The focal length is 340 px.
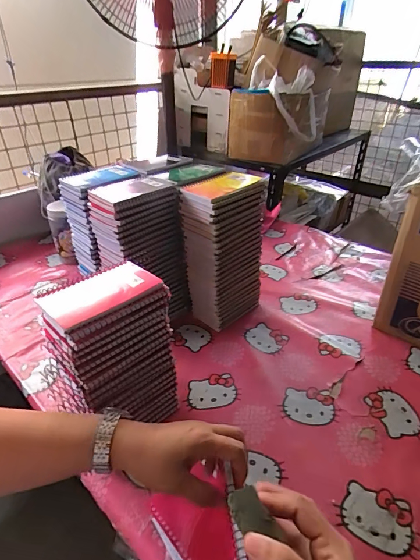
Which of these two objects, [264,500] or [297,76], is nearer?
[264,500]

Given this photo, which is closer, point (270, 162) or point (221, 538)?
point (221, 538)

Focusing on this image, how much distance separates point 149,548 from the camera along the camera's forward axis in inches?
15.79

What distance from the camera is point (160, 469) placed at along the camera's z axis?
1.070 feet

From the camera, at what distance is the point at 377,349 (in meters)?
0.656

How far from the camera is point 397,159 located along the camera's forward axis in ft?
5.641

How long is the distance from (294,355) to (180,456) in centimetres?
37.3

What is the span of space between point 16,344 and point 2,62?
1.731 m

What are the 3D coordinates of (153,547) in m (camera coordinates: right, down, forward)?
(-0.065, 0.311, 0.400)

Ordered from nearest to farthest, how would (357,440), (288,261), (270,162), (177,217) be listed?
(357,440)
(177,217)
(288,261)
(270,162)

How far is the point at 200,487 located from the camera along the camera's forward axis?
0.332 meters

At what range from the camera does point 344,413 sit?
546 millimetres

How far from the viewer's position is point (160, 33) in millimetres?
850

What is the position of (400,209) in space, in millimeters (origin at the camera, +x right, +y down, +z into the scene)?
(339, -126, 612)

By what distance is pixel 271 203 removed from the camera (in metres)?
1.202

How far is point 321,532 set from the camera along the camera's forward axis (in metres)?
0.259

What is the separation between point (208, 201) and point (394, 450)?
18.22 inches

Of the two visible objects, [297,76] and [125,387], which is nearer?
[125,387]

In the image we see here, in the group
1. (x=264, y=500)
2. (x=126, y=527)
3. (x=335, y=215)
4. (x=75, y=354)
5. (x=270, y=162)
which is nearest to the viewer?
(x=264, y=500)

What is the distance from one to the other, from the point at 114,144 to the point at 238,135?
44.1cm

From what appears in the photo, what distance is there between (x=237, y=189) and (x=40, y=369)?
483mm

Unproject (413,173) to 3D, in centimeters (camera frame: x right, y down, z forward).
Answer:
(33.2, -17.4, 56.0)

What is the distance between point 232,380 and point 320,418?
15.3 cm
